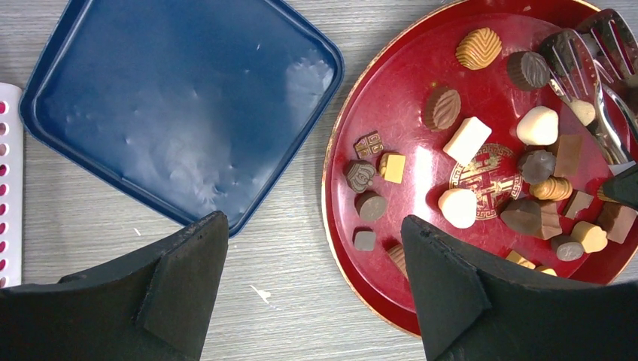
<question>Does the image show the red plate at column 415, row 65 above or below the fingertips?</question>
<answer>The red plate at column 415, row 65 appears above the fingertips in the image.</answer>
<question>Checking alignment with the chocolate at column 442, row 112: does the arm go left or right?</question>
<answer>For the chocolate at column 442, row 112, it's right.</answer>
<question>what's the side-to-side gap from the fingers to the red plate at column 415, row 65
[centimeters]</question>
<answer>Roughly 8 centimeters right for the red plate at column 415, row 65.</answer>
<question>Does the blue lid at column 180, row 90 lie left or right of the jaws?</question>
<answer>Left for the blue lid at column 180, row 90.</answer>
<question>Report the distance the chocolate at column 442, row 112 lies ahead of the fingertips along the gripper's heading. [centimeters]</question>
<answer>13 centimeters forward.</answer>
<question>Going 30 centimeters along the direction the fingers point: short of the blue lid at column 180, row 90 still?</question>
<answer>no</answer>
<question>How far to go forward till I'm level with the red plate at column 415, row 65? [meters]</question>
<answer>About 0.16 meters, forward only.</answer>
